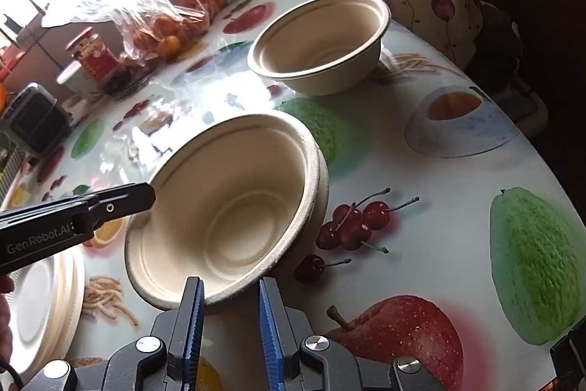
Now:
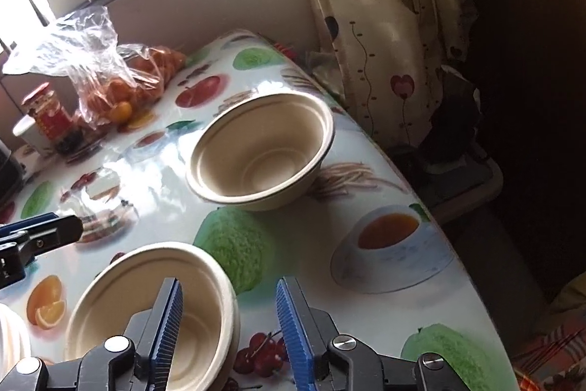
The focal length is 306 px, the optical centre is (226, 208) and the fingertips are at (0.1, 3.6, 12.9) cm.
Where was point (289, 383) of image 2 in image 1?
[380, 252]
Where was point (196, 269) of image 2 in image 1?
[273, 132]
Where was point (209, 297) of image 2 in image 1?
[289, 164]
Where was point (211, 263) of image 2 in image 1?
[292, 121]
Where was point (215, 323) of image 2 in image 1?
[295, 193]
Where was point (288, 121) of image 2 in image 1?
[343, 21]
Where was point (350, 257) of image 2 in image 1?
[423, 128]
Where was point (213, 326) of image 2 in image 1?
[293, 197]
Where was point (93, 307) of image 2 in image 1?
[158, 197]
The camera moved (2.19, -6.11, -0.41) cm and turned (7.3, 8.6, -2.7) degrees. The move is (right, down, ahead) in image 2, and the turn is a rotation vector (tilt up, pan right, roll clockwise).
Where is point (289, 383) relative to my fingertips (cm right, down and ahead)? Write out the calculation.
Same point in image 1: (380, 252)
Lens distortion: too large to triangulate
Depth: about 16.7 cm
Right of the camera: about 3.9 cm
Down from the camera: about 11.0 cm
From the fingertips = (right, down, depth) - fingertips = (3.9, 11.0, 16.7) - (0.1, 3.6, 12.9) = (3.8, 7.4, 3.8) cm
Between the fingers? no
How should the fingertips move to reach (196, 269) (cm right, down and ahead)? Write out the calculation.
Same point in image 1: (273, 132)
Lens distortion: small
With the camera's turn undone = (273, 132) rotated by (-7.3, -8.6, 2.7) degrees = (229, 174)
Shift in y = 174 - 269 = -95 px
Pixels from centre = 174 - 208 = -34 px
Depth = (focal length * move down - pixels from centre * move ahead) / shift = (306 * (-6.11) - (-34) * (-0.41)) / (-95) = (-1869.66 - 13.94) / (-95) = -1883.6 / (-95) = 19.8 cm
Right of the camera: about -2.0 cm
Down from the camera: about 4.1 cm
From the fingertips = (right, down, depth) - fingertips = (-2.0, 4.1, 19.8) - (0.1, 3.6, 12.9) = (-2.1, 0.5, 6.9) cm
Between the fingers? no
